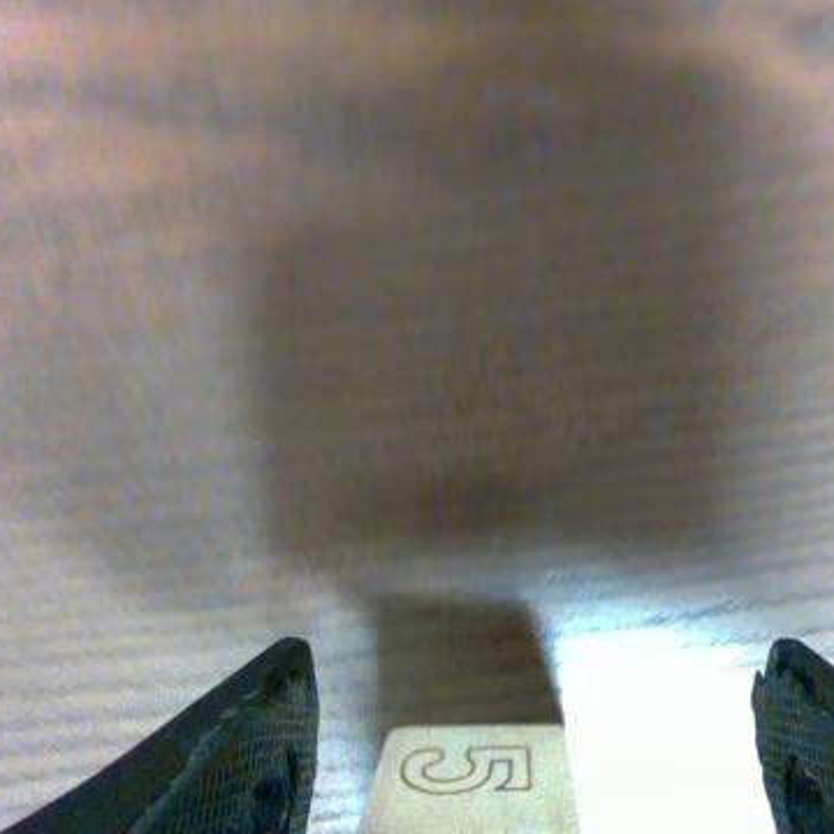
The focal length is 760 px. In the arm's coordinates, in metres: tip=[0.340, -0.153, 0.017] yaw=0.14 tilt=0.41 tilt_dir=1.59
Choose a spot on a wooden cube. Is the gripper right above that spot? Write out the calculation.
Wooden cube: pixel (469, 777)
Where the gripper would land: (516, 613)
Error right in the image ≈ -0.007 m
Error up in the image ≈ -0.019 m
Image right, in the arm's axes = (cos(yaw), sin(yaw)) = (cos(0.14), sin(0.14)) = (0.990, 0.140)
Image up, in the arm's axes = (-sin(yaw), cos(yaw)) = (-0.140, 0.990)
Move = error right × image right + error up × image up = -0.007 × (0.990, 0.140) + (-0.019) × (-0.140, 0.990) = (-0.004, -0.020) m
New position = tip + move = (0.340, -0.153) + (-0.004, -0.020) = (0.336, -0.173) m
Distance to move = √((-0.004)² + (-0.020)²) = 0.02040 m
Lined up (within 0.02 m)? 0.02040 ≥ 0.02, so no
